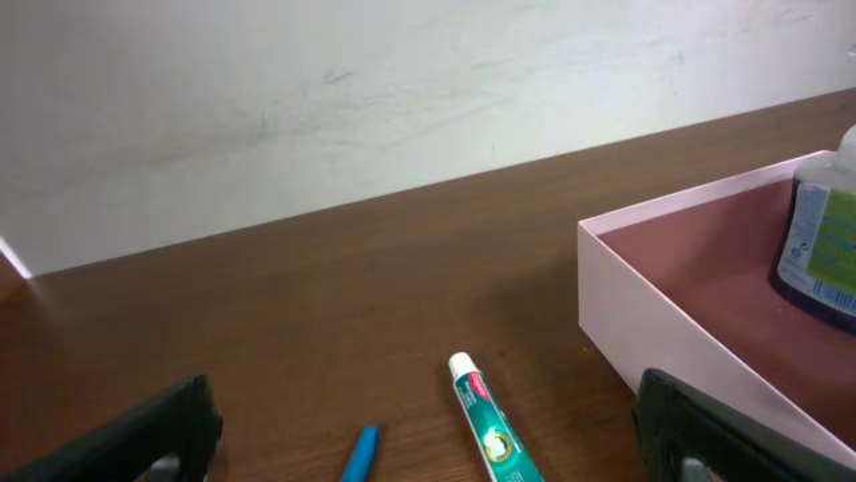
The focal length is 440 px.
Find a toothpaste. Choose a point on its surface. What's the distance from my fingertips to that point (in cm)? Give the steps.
Where the fingertips would meet: pixel (425, 396), depth ≈ 9.5 cm
Toothpaste: pixel (506, 459), depth ≈ 23.5 cm
Ahead = object depth - fingertip depth = 23.5 - 9.5 = 14.0 cm
Right of the fingertips ≈ 4.3 cm
Down from the fingertips ≈ 8.5 cm
Straight-line distance = sqrt(ahead^2 + right^2 + down^2) = sqrt(14.0^2 + 4.3^2 + 8.5^2) = 16.9 cm
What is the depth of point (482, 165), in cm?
61.2
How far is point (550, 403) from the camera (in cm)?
28.1
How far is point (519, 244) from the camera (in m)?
0.45
